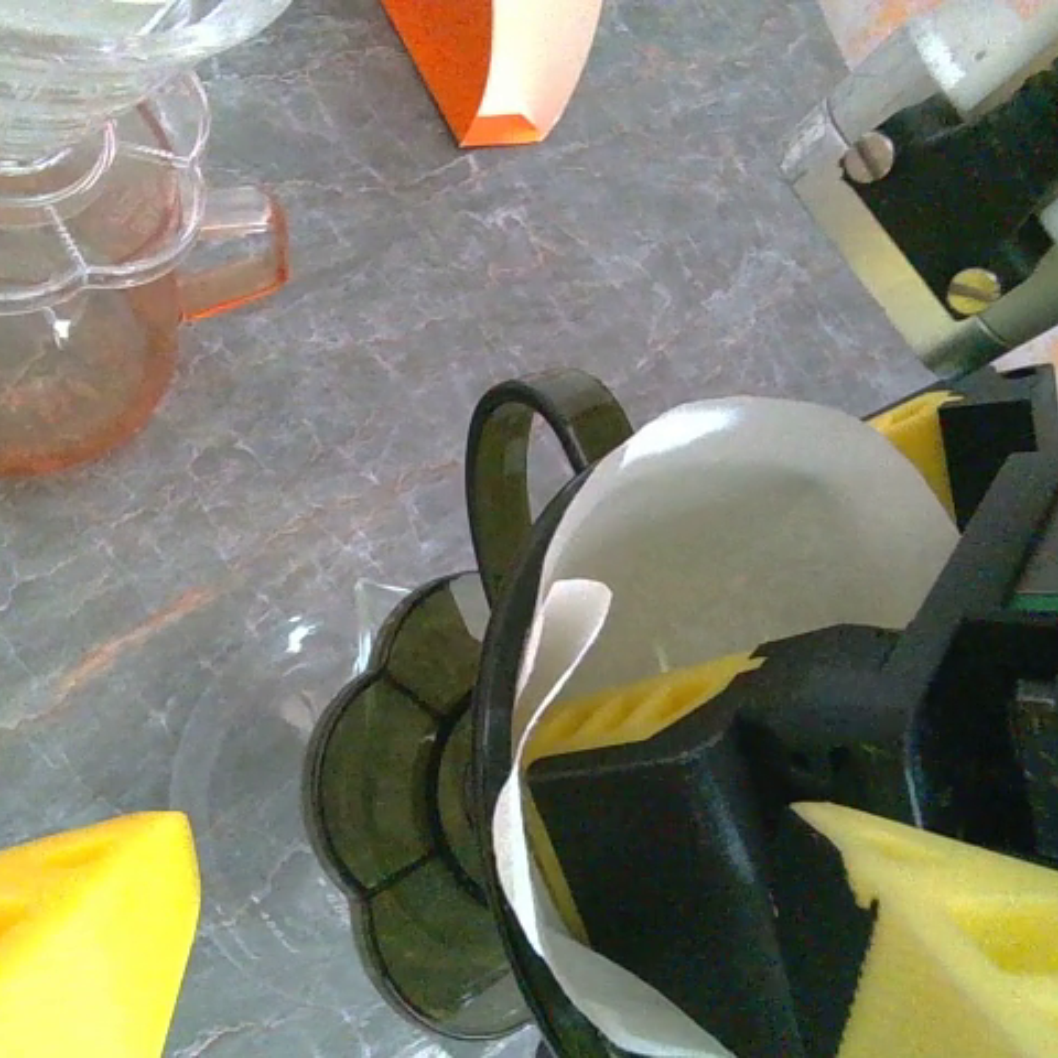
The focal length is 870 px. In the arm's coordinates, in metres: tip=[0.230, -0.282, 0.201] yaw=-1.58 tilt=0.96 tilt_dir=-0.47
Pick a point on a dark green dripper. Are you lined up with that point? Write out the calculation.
Dark green dripper: at (406, 816)
Spot straight below the gripper: (140, 864)
Error right in the picture ≈ 0.027 m
Error up in the picture ≈ 0.007 m
Picture right, in the arm's axes = (cos(yaw), sin(yaw)) = (cos(-1.58), sin(-1.58)) = (-0.009, -1.000)
Picture up, in the arm's axes = (-sin(yaw), cos(yaw)) = (1.000, -0.009)
Move = error right × picture right + error up × picture up = 0.027 × (-0.009, -1.000) + 0.007 × (1.000, -0.009) = (0.007, -0.027) m
New position = tip + move = (0.230, -0.282) + (0.007, -0.027) = (0.237, -0.309) m
Length of the move = √(0.007² + (-0.027)²) = 0.028 m
Lined up (within 0.02 m)? 0.028 ≥ 0.02, so no
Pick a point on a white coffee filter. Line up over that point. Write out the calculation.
White coffee filter: at (770, 530)
Spot straight below the gripper: (140, 864)
Error right in the picture ≈ 0.058 m
Error up in the picture ≈ 0.050 m
Picture right, in the arm's axes = (cos(yaw), sin(yaw)) = (cos(-1.58), sin(-1.58)) = (-0.009, -1.000)
Picture up, in the arm's axes = (-sin(yaw), cos(yaw)) = (1.000, -0.009)
Move = error right × picture right + error up × picture up = 0.058 × (-0.009, -1.000) + 0.050 × (1.000, -0.009) = (0.049, -0.058) m
New position = tip + move = (0.230, -0.282) + (0.049, -0.058) = (0.279, -0.340) m
Length of the move = √(0.049² + (-0.058)²) = 0.076 m
Lined up before the move (within 0.02 m)? 0.076 ≥ 0.02, so no
